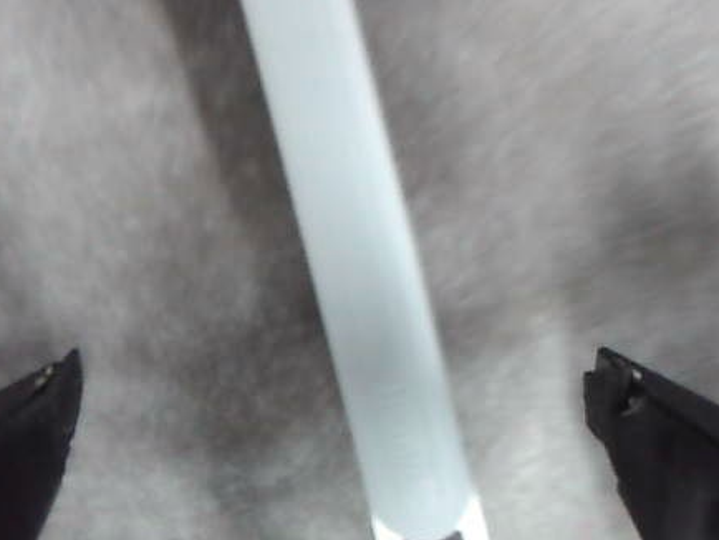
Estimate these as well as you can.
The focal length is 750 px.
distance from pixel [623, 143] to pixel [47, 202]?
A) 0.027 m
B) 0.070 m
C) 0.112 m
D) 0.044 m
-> C)
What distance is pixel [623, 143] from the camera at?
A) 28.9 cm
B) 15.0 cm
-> B)
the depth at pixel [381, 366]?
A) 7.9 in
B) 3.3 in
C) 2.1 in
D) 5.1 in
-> D)
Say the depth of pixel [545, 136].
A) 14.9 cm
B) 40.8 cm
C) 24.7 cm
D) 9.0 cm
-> A)
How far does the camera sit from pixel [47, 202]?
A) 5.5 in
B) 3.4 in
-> A)
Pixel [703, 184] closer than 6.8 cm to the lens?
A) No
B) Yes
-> A)
